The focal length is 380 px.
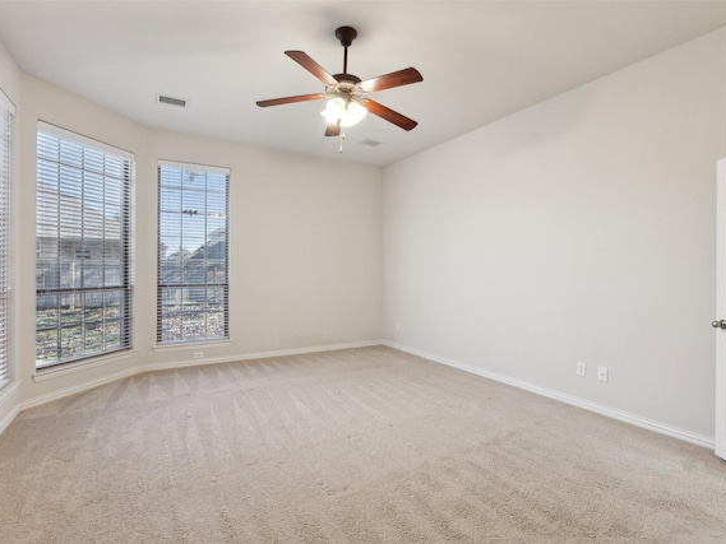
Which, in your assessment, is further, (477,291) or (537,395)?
(477,291)

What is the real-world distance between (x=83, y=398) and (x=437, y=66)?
453 cm

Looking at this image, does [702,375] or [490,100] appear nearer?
[702,375]

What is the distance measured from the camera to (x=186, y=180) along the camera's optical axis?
5.03 meters

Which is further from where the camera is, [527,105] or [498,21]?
[527,105]

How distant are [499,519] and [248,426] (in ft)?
6.58

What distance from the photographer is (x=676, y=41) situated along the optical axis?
9.37 feet

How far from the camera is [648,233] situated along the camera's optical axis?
3098 mm

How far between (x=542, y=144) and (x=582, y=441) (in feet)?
9.23

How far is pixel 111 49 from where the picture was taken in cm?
298

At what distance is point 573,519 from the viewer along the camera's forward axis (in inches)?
77.2

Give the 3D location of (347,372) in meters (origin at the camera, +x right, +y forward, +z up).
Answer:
(-0.19, 4.69, -1.25)

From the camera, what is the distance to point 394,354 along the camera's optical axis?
5.67 meters

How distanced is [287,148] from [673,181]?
4448 millimetres

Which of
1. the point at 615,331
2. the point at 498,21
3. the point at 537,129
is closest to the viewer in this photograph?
the point at 498,21

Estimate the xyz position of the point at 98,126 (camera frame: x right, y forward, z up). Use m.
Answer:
(-2.83, 4.06, 1.56)

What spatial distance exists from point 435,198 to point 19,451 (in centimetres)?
494

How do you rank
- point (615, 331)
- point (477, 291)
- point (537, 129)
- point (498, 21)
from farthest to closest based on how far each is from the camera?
point (477, 291) → point (537, 129) → point (615, 331) → point (498, 21)

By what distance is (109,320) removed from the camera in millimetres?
4323

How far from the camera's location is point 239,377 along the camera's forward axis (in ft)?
14.6

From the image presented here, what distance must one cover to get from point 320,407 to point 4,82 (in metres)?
3.76

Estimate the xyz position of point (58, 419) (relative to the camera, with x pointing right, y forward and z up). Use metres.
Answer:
(-2.58, 3.20, -1.25)

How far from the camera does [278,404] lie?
11.8 ft
